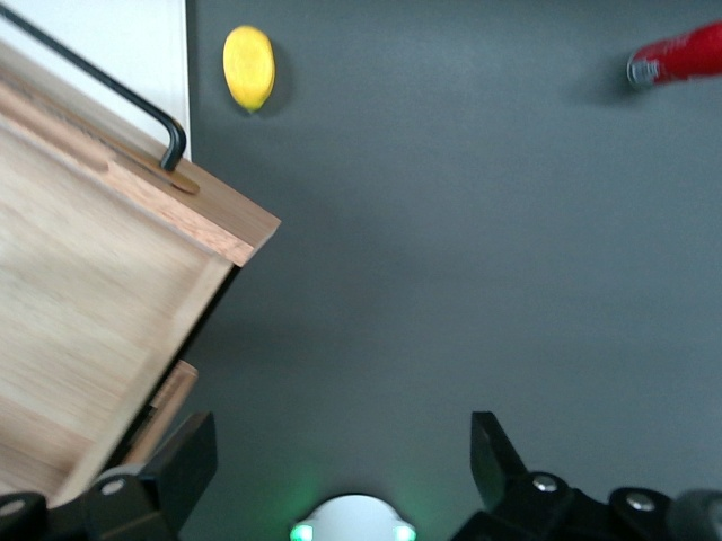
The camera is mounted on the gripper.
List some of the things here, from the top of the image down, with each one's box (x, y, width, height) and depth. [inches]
- red soda can: [627, 21, 95, 67], 16.1 in
- yellow mango: [223, 26, 52, 86], 18.6 in
- wooden drawer: [0, 46, 279, 459], 13.1 in

